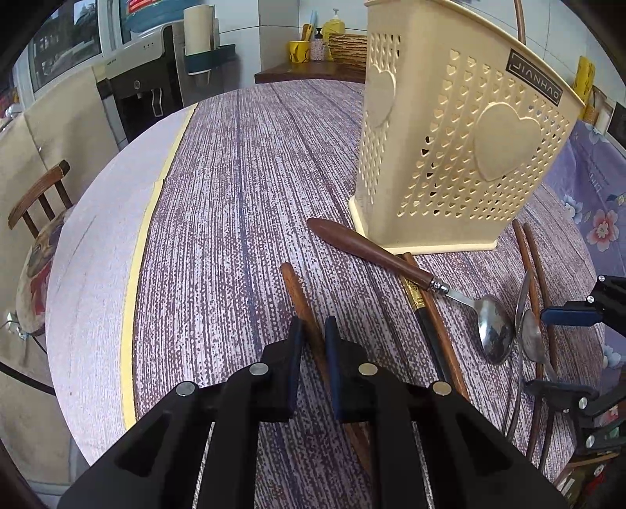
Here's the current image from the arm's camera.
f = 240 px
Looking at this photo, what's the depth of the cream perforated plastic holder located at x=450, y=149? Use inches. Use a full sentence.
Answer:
From the lens, the cream perforated plastic holder located at x=450, y=149 is about 3.6 inches away.
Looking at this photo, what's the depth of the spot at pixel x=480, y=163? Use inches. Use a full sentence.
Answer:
From the lens, the spot at pixel x=480, y=163 is about 3.8 inches away.
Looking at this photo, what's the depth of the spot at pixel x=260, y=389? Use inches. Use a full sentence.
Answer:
From the lens, the spot at pixel x=260, y=389 is about 2.8 inches away.
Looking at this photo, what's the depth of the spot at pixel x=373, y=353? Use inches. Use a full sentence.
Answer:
From the lens, the spot at pixel x=373, y=353 is about 4.8 inches away.
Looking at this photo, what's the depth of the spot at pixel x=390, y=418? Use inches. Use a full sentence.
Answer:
From the lens, the spot at pixel x=390, y=418 is about 2.2 inches away.
